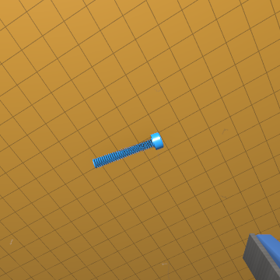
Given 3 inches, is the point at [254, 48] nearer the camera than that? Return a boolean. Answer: False
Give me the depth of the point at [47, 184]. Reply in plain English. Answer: Seen from the camera, the point at [47, 184] lies at a depth of 6.8 inches.
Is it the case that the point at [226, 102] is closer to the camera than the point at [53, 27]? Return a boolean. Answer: False
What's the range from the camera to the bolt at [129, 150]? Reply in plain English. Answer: The depth of the bolt at [129, 150] is 6.5 inches.
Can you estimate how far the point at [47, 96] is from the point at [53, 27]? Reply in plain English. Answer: Straight-line distance, the point at [53, 27] to the point at [47, 96]: 1.4 inches.
